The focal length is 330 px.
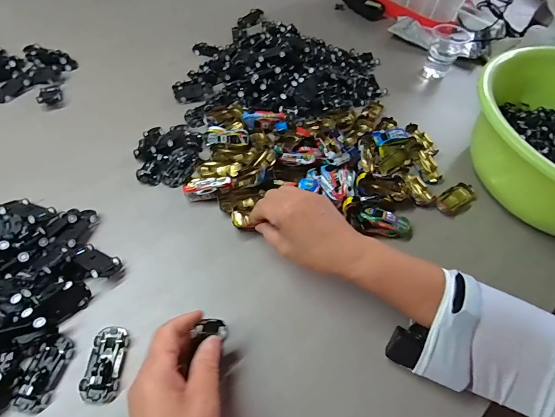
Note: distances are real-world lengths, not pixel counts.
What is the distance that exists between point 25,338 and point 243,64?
0.49m

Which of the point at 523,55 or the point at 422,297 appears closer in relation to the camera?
the point at 422,297

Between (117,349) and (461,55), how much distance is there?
30.82 inches

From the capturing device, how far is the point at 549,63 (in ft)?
1.56

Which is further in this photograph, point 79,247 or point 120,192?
point 120,192

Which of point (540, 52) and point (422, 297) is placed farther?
point (540, 52)

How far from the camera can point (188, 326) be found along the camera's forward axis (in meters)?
0.29

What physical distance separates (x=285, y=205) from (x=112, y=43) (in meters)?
0.70

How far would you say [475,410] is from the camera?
29.8cm

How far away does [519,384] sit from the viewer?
284mm

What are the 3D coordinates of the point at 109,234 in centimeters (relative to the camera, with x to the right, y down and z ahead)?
(-20.3, 3.2, 39.8)

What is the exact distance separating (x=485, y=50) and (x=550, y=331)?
61.4 centimetres

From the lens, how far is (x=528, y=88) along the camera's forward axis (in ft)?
1.69

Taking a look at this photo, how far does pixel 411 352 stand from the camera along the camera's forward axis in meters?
0.31

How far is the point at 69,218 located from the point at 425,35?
2.440 feet

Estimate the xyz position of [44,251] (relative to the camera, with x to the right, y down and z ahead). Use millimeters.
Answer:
(-260, 48, 365)

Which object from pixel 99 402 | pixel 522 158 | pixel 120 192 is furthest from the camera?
pixel 120 192

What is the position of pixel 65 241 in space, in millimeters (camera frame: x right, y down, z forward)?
(-239, 38, 369)

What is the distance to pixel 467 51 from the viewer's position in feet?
2.25

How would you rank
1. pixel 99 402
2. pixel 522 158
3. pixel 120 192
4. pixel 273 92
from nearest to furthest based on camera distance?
pixel 99 402
pixel 522 158
pixel 120 192
pixel 273 92

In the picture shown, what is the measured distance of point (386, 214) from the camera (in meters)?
0.41

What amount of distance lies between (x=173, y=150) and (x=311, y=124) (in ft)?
0.70

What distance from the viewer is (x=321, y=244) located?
12.71 inches
